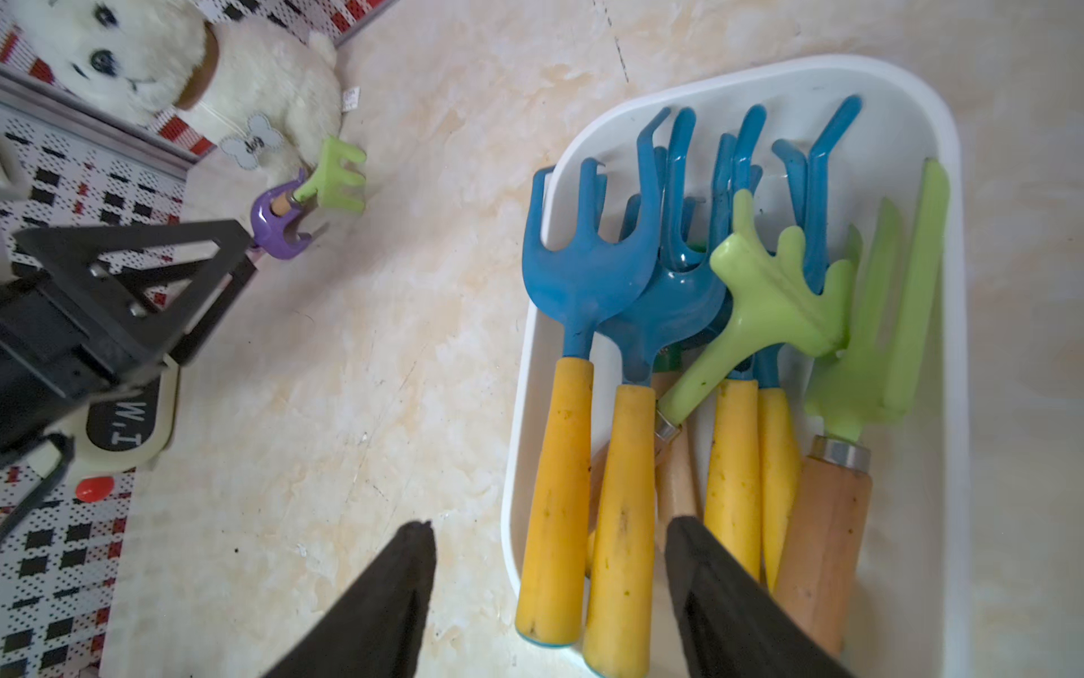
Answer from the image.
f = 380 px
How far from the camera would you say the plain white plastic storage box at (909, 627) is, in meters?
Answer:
0.125 meters.
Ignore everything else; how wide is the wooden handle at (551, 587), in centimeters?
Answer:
2.2 centimeters.
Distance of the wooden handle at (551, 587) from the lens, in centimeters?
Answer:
13.9 centimeters.
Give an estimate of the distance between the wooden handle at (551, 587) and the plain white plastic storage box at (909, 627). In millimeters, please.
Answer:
119 millimeters.
